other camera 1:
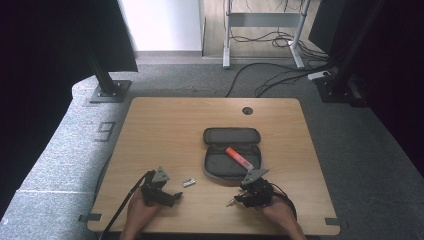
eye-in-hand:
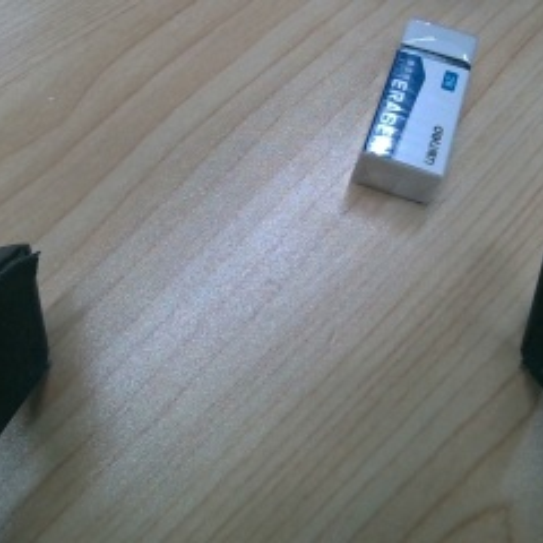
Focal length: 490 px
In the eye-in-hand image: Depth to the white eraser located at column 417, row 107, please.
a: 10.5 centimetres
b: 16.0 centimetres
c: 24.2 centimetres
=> a
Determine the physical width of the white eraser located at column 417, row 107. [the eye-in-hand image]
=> 1.7 centimetres
